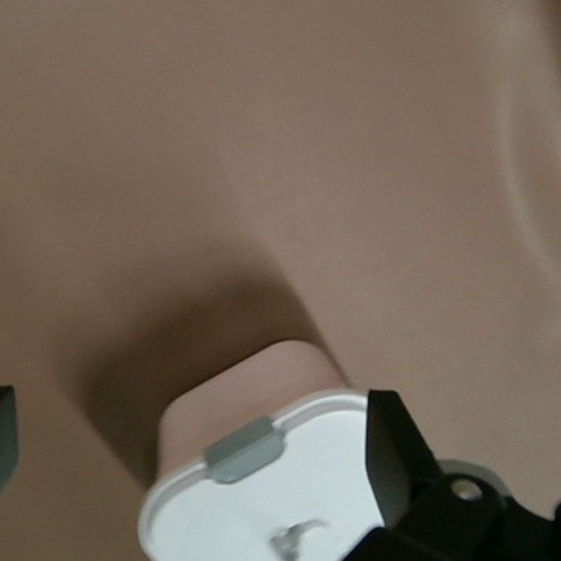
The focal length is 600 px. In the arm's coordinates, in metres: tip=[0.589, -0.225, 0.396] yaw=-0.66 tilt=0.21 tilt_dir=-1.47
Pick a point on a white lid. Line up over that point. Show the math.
White lid: pixel (196, 518)
Where the gripper would land: (155, 169)
Offset right in the image: about 0.018 m
Offset up in the image: about -0.286 m
Image right, in the arm's axes = (cos(yaw), sin(yaw)) = (cos(-0.66), sin(-0.66)) = (0.790, -0.613)
Image up, in the arm's axes = (-sin(yaw), cos(yaw)) = (0.613, 0.790)
Move = offset right * image right + offset up * image up = 0.018 * (0.790, -0.613) + (-0.286) * (0.613, 0.790) = (-0.161, -0.237) m
Goal = tip + move = (0.589, -0.225) + (-0.161, -0.237) = (0.428, -0.462) m
Distance to move = sqrt((-0.161)^2 + (-0.237)^2) = 0.287 m
Already lined up (within 0.02 m)? 0.287 >= 0.02, so no
